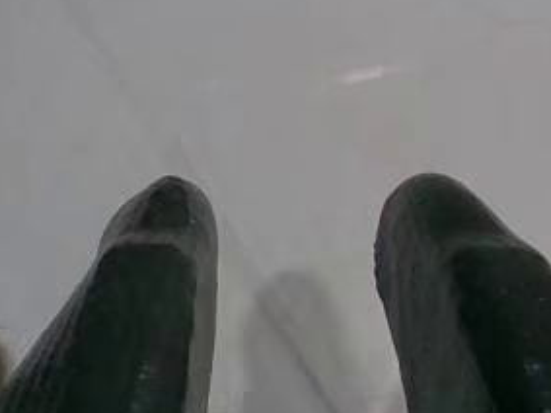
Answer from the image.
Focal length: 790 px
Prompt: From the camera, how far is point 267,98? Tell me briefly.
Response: The range from the camera to point 267,98 is 20.9 centimeters.

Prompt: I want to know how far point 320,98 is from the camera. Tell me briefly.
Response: Along the camera's viewing axis, point 320,98 is 20.8 centimeters out.

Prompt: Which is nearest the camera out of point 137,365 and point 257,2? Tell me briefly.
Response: From the camera's viewpoint, the closer of point 137,365 and point 257,2 is point 137,365.

